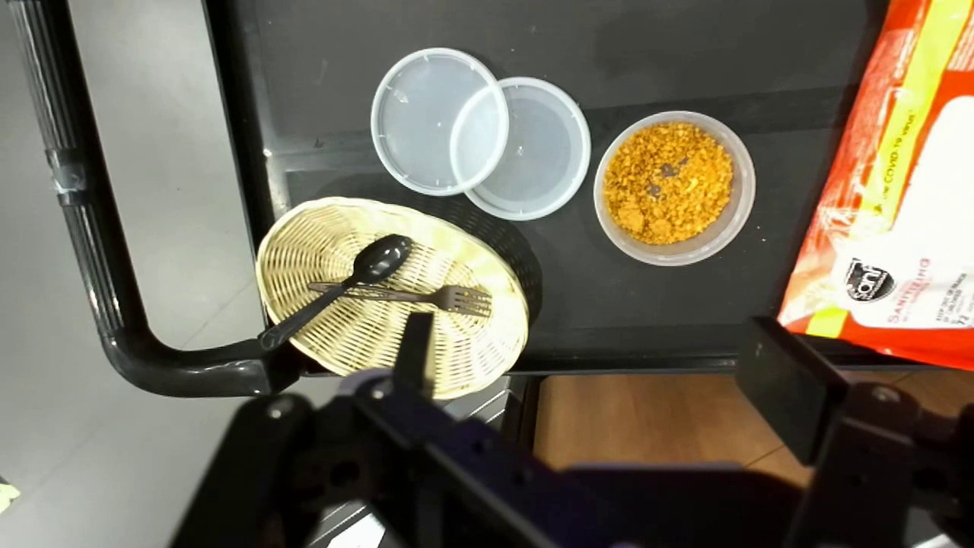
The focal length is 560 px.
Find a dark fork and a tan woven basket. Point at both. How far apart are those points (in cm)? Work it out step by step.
Dark fork: pixel (459, 300), depth ≈ 51.2 cm
Tan woven basket: pixel (488, 336), depth ≈ 50.6 cm
Difference in the image plane ≈ 4.1 cm
Depth difference = 51.2 - 50.6 = 0.6 cm
Total distance = √(difference in the image plane² + depth difference²) = √(4.1² + 0.6²) = 4.1 cm
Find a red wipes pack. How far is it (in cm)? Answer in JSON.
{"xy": [898, 252], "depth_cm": 40.2}
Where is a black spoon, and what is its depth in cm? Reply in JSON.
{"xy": [379, 259], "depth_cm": 50.8}
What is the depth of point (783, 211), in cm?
45.6
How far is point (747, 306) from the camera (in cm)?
48.4
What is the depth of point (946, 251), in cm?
39.4
